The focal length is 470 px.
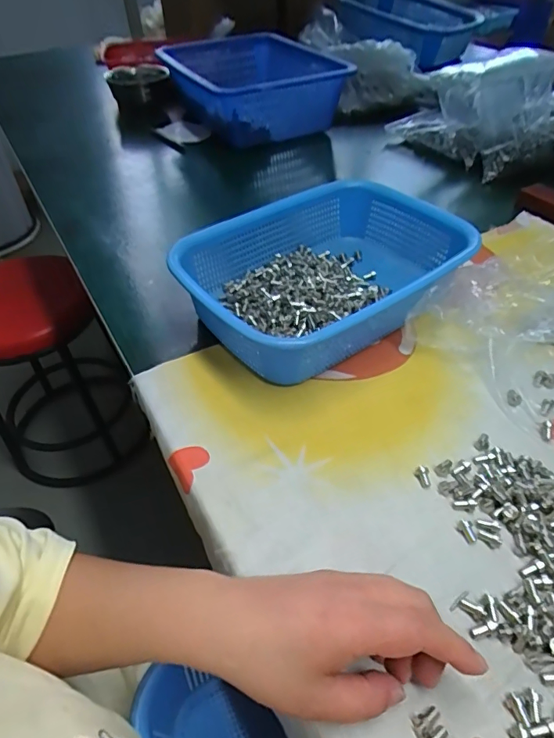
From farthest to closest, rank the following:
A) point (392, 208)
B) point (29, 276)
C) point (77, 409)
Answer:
point (77, 409)
point (29, 276)
point (392, 208)

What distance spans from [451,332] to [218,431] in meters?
0.250

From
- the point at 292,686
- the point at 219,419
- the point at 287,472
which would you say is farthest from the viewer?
the point at 219,419

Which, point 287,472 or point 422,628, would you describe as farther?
point 287,472

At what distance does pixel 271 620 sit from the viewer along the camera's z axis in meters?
0.242

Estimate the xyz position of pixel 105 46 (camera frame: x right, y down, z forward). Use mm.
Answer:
(-421, -791, 1160)

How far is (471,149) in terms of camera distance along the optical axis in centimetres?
74.0

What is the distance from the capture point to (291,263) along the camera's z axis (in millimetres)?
540

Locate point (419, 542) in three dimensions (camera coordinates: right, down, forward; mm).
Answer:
(100, 122, 331)

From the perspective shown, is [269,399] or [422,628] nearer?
[422,628]

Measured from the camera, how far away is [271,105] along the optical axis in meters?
0.764

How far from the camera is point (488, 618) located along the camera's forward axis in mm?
287

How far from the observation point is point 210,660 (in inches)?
9.58

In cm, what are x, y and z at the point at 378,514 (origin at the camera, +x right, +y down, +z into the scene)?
(7.4, 10.6, 34.5)

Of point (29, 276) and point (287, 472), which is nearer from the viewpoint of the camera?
point (287, 472)

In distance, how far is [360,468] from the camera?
0.370 metres

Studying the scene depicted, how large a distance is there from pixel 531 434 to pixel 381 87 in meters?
0.814

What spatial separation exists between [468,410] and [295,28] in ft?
3.860

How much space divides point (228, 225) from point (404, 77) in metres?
0.695

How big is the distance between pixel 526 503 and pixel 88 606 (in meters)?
0.298

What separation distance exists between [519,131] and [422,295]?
0.438m

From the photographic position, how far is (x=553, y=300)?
0.478 m

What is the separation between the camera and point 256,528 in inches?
13.27
